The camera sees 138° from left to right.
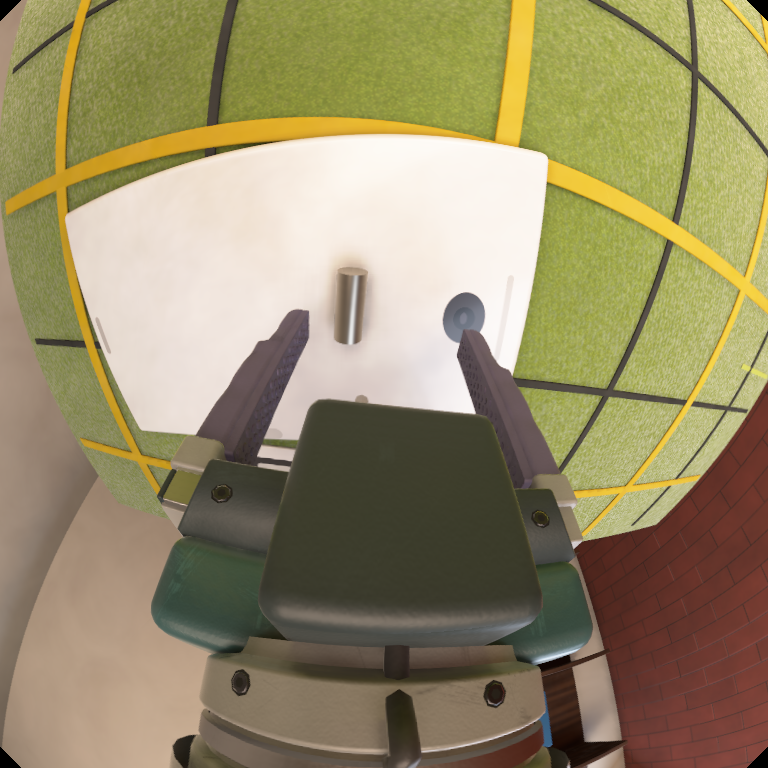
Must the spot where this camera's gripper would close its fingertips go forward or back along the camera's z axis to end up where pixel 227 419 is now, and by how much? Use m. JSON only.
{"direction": "back", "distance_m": 0.080}

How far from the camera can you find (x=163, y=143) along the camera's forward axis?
0.13 meters

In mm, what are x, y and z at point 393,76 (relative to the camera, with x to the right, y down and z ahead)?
(5, -175, 121)

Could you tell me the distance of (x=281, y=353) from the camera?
12.1cm

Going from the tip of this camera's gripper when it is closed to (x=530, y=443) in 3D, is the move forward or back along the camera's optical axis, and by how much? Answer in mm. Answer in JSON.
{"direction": "back", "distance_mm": 73}

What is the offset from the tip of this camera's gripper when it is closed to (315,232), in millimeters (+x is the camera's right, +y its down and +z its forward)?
(-41, -62, 3)

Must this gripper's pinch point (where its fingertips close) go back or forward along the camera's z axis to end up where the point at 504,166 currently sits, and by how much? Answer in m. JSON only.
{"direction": "back", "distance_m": 0.022}

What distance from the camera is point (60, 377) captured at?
0.24m

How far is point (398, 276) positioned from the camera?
0.19 meters

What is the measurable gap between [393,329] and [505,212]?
0.10 m

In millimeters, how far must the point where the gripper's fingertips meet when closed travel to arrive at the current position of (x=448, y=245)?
67

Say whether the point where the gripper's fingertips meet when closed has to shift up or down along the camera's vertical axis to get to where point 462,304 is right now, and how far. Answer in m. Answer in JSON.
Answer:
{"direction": "up", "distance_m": 0.024}

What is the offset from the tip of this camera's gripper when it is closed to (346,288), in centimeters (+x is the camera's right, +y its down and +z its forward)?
(-2.2, -2.7, 0.6)

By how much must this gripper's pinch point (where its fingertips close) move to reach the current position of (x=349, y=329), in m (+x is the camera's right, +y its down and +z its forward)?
(-0.021, -0.005, 0.021)

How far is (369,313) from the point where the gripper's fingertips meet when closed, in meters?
0.04

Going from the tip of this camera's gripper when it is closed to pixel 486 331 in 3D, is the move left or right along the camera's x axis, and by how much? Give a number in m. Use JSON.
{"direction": "right", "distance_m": 0.069}

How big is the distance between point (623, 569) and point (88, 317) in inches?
65.51

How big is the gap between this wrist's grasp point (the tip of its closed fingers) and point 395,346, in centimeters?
4.9

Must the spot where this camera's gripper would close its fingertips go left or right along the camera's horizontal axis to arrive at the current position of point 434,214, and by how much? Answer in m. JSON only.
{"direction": "right", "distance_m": 0.028}

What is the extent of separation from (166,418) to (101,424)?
139mm
